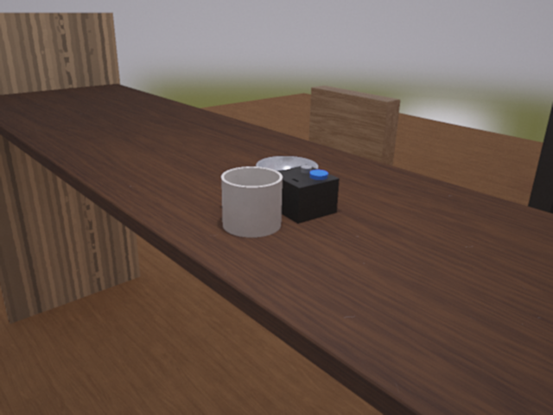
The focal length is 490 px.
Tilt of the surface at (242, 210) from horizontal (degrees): 90
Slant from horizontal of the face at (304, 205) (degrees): 90
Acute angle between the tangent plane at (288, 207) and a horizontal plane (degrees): 90
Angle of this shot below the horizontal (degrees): 23
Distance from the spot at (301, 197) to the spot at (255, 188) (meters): 0.09
